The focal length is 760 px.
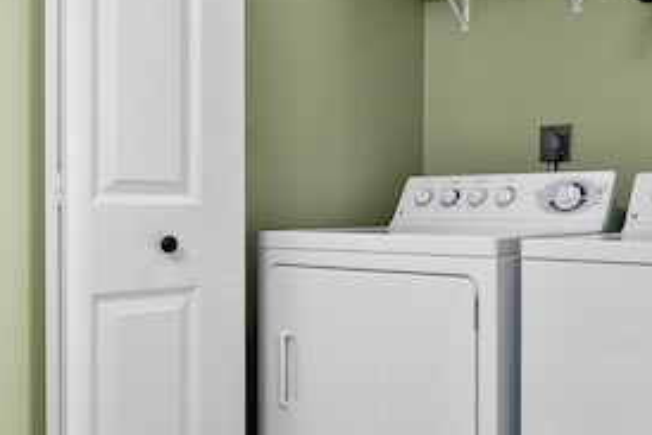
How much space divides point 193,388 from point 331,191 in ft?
2.65

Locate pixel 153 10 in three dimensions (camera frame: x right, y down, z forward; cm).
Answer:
(-38, -47, 175)

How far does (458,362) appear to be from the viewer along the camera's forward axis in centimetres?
166

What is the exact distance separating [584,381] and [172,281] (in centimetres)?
94

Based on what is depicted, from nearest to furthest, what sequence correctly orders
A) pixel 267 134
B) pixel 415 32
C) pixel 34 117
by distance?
1. pixel 34 117
2. pixel 267 134
3. pixel 415 32

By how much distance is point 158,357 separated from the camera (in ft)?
5.92

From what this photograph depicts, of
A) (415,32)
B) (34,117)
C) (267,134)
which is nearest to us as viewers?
(34,117)

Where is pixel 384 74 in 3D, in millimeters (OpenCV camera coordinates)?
(208, -496, 2590)

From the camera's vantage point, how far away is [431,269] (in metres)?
1.70

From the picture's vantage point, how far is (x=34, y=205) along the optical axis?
5.66ft

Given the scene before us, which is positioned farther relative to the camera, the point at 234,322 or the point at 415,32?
the point at 415,32

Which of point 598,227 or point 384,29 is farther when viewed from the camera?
point 384,29

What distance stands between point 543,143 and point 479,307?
0.95m

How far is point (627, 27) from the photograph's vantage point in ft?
7.23

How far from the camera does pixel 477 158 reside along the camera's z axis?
2.59 metres

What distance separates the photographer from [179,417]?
1.85 metres

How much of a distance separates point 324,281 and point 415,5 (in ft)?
4.13

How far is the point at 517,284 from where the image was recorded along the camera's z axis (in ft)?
5.40

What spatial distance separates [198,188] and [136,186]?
16 centimetres

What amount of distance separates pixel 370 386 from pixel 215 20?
3.12ft

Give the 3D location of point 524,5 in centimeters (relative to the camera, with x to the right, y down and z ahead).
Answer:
(67, -71, 244)

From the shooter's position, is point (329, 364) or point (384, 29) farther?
point (384, 29)

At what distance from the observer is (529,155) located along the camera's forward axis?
2.45 metres
